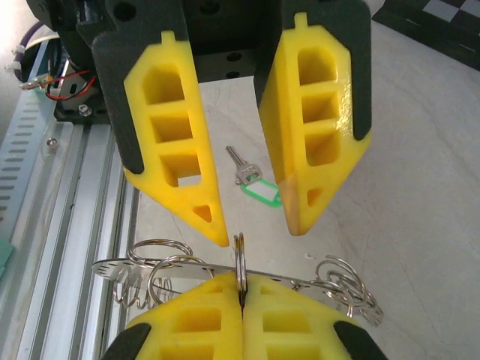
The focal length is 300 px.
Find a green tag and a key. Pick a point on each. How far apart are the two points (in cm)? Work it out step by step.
Green tag: at (265, 191), depth ≈ 30.5 cm
Key: at (249, 172), depth ≈ 31.4 cm
Offset across the image ≈ 2.6 cm
Depth offset = 31.4 - 30.5 = 0.9 cm
Straight-line distance = √(offset across the image² + depth offset²) = √(2.6² + 0.9²) = 2.8 cm
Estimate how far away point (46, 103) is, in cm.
34.1
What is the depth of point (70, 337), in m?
0.23
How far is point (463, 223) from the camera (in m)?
0.30
